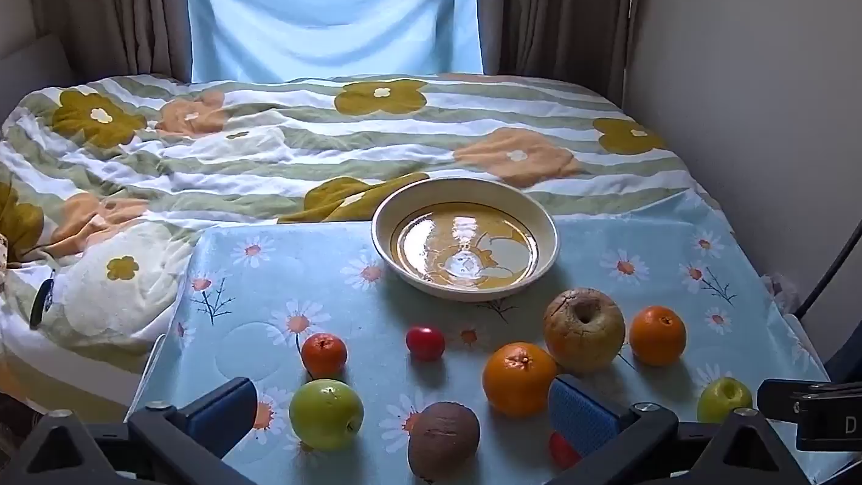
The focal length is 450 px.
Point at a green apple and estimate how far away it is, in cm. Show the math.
Position in the image: (326, 412)
Opposite edges: (289, 414), (363, 414)
Size in the image = 363 - 289 = 74 px
Physical size ≈ 5.4 cm
Distance from the camera = focal length × physical size / size in the image = 450 × 5.4 / 74 = 32.8 cm
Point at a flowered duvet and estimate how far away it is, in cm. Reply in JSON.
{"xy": [99, 181], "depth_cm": 95.4}
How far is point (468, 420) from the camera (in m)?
0.317
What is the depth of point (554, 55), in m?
1.463
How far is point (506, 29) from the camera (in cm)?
145.0
